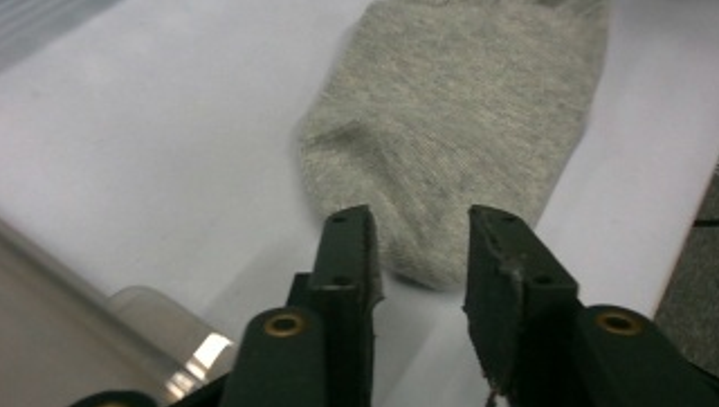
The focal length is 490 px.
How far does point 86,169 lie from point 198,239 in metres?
0.04

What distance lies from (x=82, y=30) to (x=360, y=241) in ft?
0.45

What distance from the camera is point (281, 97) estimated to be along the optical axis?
0.16 m

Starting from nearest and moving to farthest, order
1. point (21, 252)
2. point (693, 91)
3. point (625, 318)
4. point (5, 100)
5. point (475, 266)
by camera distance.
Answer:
point (625, 318) → point (475, 266) → point (21, 252) → point (5, 100) → point (693, 91)

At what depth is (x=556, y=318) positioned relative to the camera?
0.233ft

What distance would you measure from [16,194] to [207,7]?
0.09 meters

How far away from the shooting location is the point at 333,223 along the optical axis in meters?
0.09

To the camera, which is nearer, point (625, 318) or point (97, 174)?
point (625, 318)

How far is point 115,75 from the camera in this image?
0.513ft

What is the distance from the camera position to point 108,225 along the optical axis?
0.13 metres

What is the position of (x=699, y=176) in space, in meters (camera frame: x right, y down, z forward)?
(0.109, -0.009, 0.150)

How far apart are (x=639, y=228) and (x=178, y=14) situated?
166 millimetres

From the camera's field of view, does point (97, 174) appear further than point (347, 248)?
Yes

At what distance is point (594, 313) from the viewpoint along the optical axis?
0.07 metres

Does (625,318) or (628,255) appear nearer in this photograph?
(625,318)

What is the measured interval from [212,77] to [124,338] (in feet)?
0.28

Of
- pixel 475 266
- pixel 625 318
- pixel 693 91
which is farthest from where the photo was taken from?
pixel 693 91

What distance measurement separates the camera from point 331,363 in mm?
73

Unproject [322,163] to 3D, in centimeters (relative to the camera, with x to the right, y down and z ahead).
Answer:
(-1.1, -1.2, 14.4)

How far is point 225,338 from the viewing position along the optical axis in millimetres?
117

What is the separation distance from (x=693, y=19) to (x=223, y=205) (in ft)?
0.64

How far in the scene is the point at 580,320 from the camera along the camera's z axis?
67 mm

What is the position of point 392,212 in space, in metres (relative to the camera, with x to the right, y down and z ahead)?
(0.009, 0.003, 0.134)
